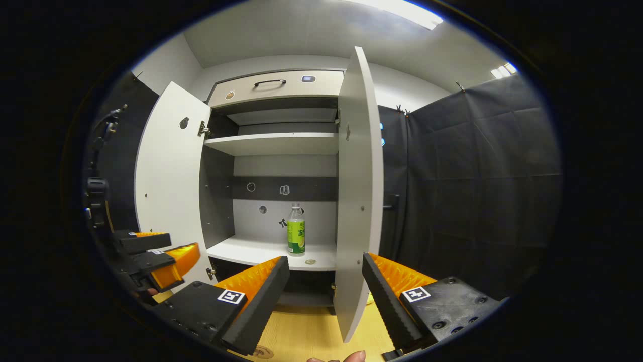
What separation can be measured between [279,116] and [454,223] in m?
1.112

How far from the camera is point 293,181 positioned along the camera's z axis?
747 millimetres

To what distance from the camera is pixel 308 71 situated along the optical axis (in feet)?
1.462

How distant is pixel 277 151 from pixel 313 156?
0.184 meters

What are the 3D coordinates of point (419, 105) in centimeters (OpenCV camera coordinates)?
(103.1, -95.0, 128.1)

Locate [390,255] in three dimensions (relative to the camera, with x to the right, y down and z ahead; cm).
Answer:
(54.8, 64.9, 110.5)

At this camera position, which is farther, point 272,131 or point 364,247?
point 272,131

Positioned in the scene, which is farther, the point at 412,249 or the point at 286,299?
the point at 412,249

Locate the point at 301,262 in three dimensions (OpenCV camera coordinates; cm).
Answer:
(-7.2, 29.7, 48.6)

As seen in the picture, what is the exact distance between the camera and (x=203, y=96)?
107.8 centimetres

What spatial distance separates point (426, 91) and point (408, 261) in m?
2.094

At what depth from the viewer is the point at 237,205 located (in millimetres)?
715

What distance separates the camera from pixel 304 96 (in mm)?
444

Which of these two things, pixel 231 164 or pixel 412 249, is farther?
pixel 412 249

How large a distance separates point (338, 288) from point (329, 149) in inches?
21.75

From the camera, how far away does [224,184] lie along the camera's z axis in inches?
24.32

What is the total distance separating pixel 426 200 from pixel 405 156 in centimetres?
43.6

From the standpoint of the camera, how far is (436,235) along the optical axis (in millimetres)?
799

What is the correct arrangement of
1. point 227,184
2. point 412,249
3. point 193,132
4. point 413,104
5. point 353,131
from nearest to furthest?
point 353,131, point 193,132, point 227,184, point 412,249, point 413,104

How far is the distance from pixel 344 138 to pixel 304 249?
1.487 feet

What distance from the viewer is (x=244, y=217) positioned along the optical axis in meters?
0.719

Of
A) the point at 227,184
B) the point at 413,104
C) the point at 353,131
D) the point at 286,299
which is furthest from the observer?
the point at 413,104

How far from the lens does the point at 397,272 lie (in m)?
0.094
